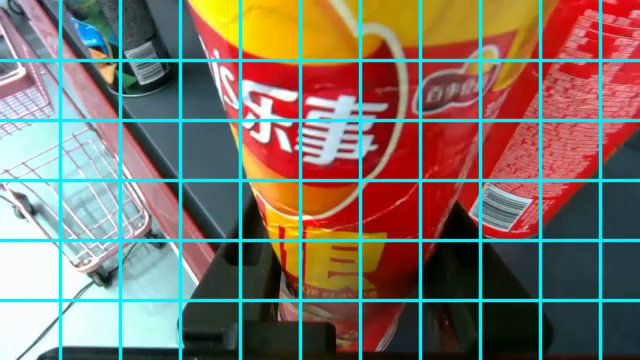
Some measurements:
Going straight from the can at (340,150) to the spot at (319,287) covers 1.8 inches.
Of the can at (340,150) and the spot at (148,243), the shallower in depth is the can at (340,150).
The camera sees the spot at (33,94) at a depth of 29.8 inches.
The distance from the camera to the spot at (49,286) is 44.9 inches.
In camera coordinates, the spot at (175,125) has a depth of 11.1 inches.
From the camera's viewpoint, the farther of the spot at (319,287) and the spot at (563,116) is the spot at (563,116).
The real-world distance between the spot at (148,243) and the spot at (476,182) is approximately 50.7 inches.
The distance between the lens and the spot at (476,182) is 7.7 inches.
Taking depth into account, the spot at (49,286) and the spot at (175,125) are 49.6 inches apart.
